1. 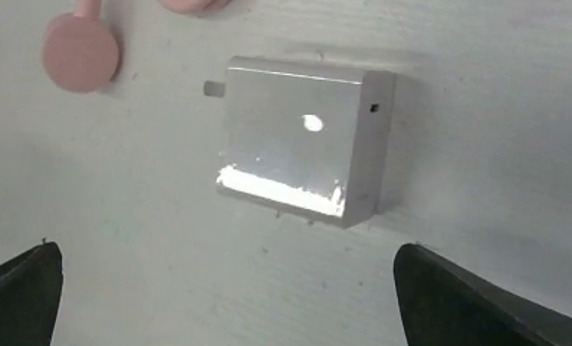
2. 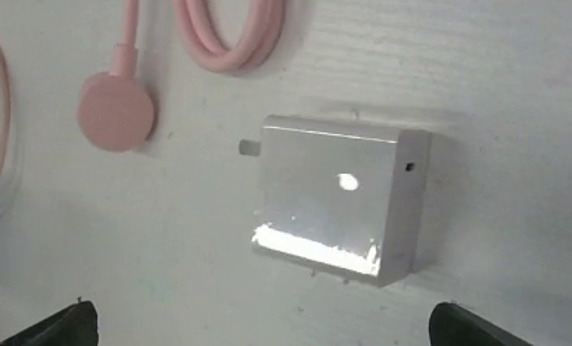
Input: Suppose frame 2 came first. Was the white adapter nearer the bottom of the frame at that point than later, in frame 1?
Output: yes
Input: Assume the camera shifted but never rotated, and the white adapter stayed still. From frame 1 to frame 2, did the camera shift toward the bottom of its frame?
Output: no
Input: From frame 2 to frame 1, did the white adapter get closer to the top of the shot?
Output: yes
